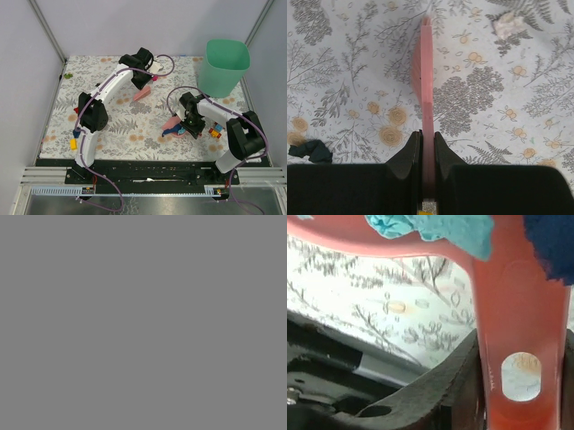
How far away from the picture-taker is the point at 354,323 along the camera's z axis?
223 mm

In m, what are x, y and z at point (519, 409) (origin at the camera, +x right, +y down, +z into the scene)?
(0.028, 0.028, 0.126)

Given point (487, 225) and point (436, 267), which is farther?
point (436, 267)

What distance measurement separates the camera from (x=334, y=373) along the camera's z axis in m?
0.273

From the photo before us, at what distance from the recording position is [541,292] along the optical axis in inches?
3.85

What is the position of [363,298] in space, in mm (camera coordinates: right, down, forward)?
(-30, -12, 200)

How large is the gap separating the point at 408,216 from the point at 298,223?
0.096 ft

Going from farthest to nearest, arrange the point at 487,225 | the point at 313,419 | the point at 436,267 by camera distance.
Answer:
the point at 436,267 > the point at 487,225 > the point at 313,419

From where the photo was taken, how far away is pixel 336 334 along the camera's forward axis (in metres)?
0.239

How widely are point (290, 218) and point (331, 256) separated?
80 mm

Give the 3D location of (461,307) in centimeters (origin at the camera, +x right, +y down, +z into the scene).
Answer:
(1.5, -0.7, 19.5)

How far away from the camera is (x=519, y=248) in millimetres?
92

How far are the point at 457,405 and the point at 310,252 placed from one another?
11.6 centimetres

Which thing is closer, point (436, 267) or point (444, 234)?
point (444, 234)

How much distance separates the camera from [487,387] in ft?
0.401

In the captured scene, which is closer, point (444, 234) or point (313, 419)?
point (313, 419)

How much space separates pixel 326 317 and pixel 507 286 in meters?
0.142

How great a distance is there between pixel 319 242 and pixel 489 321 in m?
0.045

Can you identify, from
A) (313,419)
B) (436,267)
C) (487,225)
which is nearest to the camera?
(313,419)

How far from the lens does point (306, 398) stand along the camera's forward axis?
0.306 metres

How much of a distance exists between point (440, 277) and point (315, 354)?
4.58 inches

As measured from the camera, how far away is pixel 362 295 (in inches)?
7.81

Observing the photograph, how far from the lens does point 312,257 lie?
179mm
